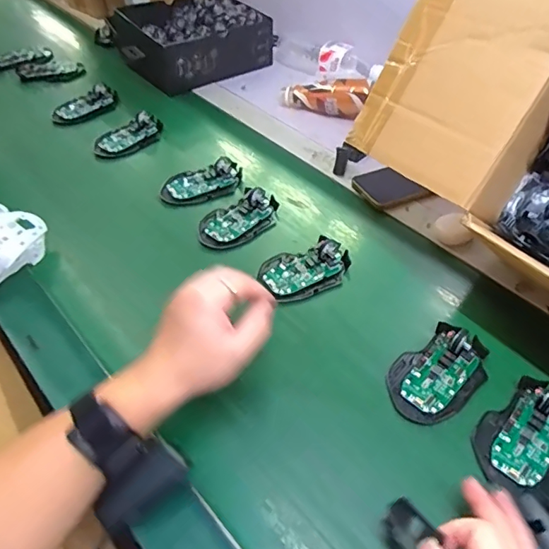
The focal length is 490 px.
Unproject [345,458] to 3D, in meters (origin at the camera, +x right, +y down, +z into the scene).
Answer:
(0.064, 0.164, 0.437)

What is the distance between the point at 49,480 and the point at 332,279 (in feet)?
1.116

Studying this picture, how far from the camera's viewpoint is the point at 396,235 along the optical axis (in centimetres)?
63.0

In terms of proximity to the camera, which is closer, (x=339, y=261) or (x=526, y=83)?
(x=526, y=83)

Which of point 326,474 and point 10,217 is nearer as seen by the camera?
point 326,474

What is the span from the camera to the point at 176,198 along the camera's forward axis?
0.682 m

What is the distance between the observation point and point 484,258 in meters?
0.590

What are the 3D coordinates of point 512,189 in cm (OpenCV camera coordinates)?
(24.9, -8.8, 49.6)

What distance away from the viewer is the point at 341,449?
0.443 meters

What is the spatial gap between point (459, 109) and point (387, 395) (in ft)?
0.933

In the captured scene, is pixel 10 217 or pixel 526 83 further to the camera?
pixel 10 217

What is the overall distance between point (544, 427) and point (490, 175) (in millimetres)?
233

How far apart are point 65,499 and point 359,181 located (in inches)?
20.30

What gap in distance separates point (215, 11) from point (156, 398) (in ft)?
2.627

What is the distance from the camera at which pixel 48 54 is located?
1.021 metres

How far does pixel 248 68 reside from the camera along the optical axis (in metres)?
0.935

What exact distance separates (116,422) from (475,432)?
0.312 meters

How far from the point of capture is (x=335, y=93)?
0.794 meters

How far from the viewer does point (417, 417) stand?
45.1 centimetres

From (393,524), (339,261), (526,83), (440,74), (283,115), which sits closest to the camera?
(393,524)

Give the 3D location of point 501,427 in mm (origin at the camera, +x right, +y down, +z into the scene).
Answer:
(208, 140, 439)

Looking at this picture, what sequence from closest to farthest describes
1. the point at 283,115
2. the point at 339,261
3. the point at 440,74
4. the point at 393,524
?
1. the point at 393,524
2. the point at 440,74
3. the point at 339,261
4. the point at 283,115

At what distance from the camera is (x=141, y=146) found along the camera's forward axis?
79.0 centimetres
